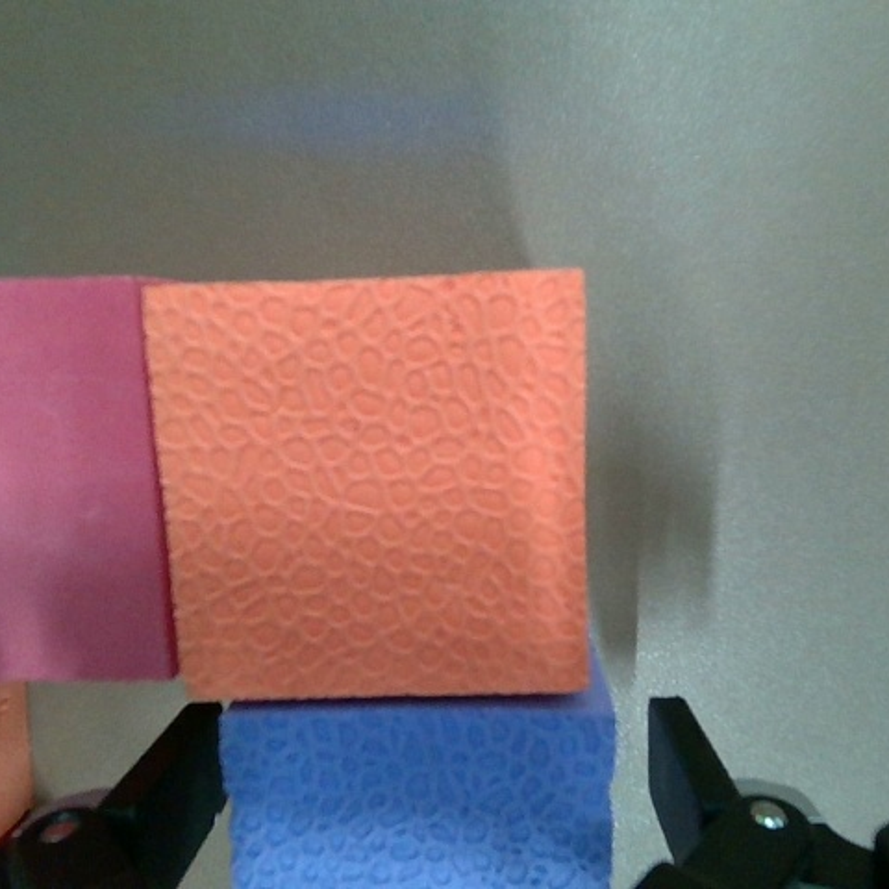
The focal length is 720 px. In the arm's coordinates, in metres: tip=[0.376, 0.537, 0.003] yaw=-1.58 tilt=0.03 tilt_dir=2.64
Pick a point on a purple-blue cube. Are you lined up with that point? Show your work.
Purple-blue cube: at (417, 791)
Where the gripper would land: (438, 708)
Error right in the picture ≈ 0.001 m
Error up in the picture ≈ 0.016 m, after correcting for the viewing angle (in raw pixels, the point is below the landing spot)
Picture right, in the arm's axes = (cos(yaw), sin(yaw)) = (cos(-1.58), sin(-1.58)) = (-0.009, -1.000)
Picture up, in the arm's axes = (-sin(yaw), cos(yaw)) = (1.000, -0.009)
Move = error right × picture right + error up × picture up = 0.001 × (-0.009, -1.000) + 0.016 × (1.000, -0.009) = (0.016, -0.001) m
Goal = tip + move = (0.376, 0.537) + (0.016, -0.001) = (0.392, 0.536) m
Distance to move = √(0.016² + (-0.001)²) = 0.016 m
Lined up (within 0.02 m)? 0.016 < 0.02, so yes
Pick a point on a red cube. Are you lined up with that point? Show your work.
Red cube: at (19, 478)
Where the gripper would land: (438, 708)
Error right in the picture ≈ -0.055 m
Error up in the picture ≈ 0.065 m
Picture right, in the arm's axes = (cos(yaw), sin(yaw)) = (cos(-1.58), sin(-1.58)) = (-0.009, -1.000)
Picture up, in the arm's axes = (-sin(yaw), cos(yaw)) = (1.000, -0.009)
Move = error right × picture right + error up × picture up = -0.055 × (-0.009, -1.000) + 0.065 × (1.000, -0.009) = (0.065, 0.054) m
Goal = tip + move = (0.376, 0.537) + (0.065, 0.054) = (0.441, 0.591) m
Distance to move = √(0.065² + 0.054²) = 0.085 m
Lined up (within 0.02 m)? 0.085 ≥ 0.02, so no
